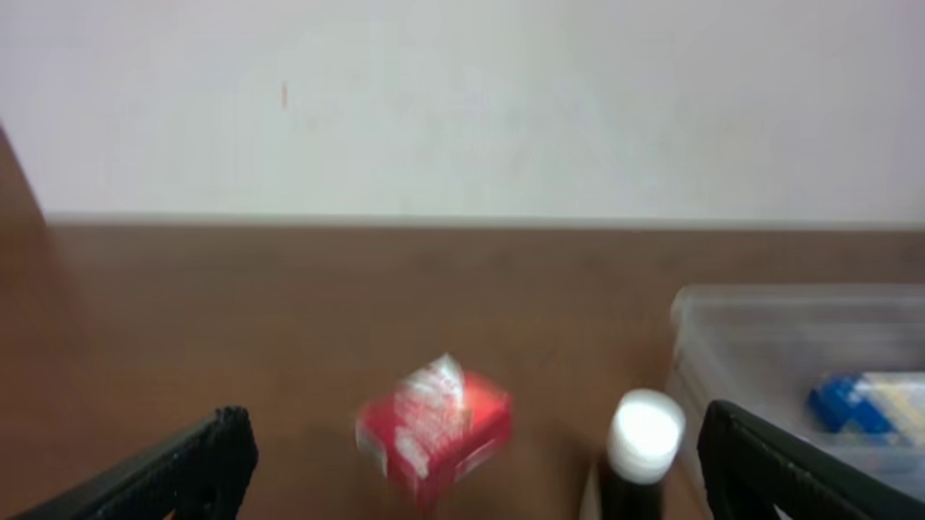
For alignment with the bottle seen at (x=630, y=467), how should the TCP move sideways and vertically in the tool frame?
Move 0.075 m right and 0.105 m down to align with the bottle seen at (x=630, y=467).
For alignment with the small red box seen at (x=431, y=428), how should the TCP move sideways and vertically in the tool frame?
Move 0.022 m left and 0.160 m down to align with the small red box seen at (x=431, y=428).
how far is the container seen at (x=782, y=334) away from the gripper tips
Something like 0.393 m.
How far is it, along the gripper's heading, from the fingertips to the bottle seen at (x=630, y=467)?
Around 0.079 m to go.
